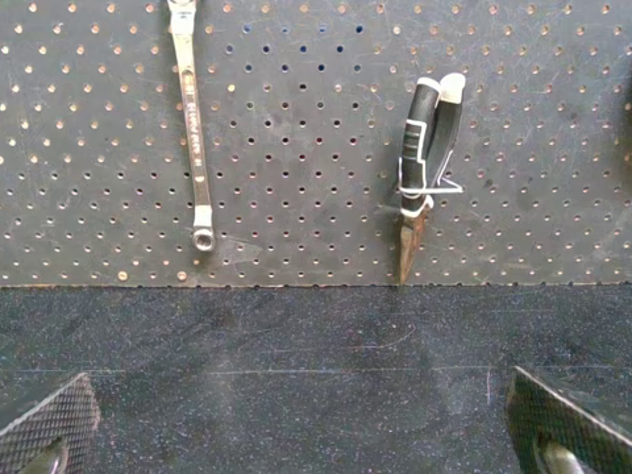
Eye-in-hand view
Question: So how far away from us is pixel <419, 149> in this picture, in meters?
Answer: Approximately 0.297 m.

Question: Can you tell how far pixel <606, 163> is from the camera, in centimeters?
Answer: Estimated at 35.1 cm.

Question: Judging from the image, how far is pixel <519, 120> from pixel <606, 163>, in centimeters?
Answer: Looks like 8.5 cm.

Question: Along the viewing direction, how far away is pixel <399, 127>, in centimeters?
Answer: Looks like 32.7 cm.

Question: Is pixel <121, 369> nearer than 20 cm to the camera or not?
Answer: No.

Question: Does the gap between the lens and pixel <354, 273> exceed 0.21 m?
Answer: Yes.

